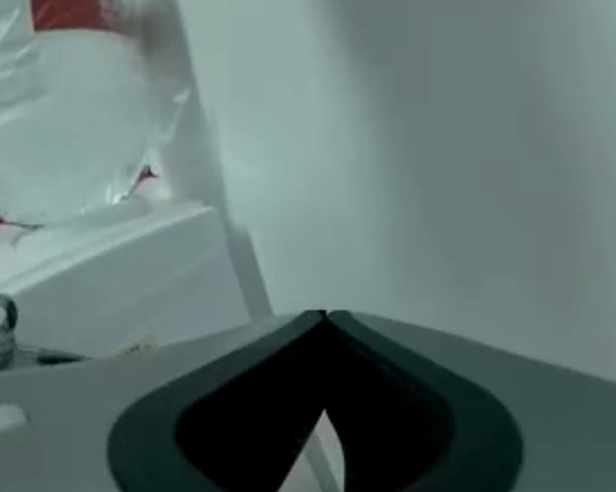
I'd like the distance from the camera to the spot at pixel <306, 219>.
35.1 cm

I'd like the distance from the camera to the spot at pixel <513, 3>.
16.7 cm

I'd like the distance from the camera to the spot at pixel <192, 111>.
37.7 cm

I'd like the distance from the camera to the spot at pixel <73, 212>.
32.0 cm

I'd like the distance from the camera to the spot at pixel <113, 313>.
29.3 cm

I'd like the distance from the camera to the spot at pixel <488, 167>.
23.2 cm

